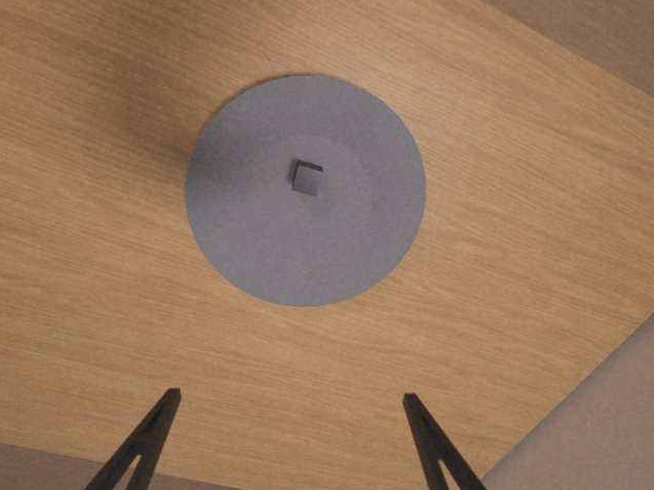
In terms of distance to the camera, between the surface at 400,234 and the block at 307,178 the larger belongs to the surface at 400,234.
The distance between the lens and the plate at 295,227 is 0.374 meters.
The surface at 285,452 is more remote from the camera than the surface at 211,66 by 0.255 meters.
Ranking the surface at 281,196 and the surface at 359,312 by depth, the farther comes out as the surface at 359,312.
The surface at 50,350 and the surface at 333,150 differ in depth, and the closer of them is the surface at 333,150.
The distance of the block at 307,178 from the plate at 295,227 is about 0.069 meters.
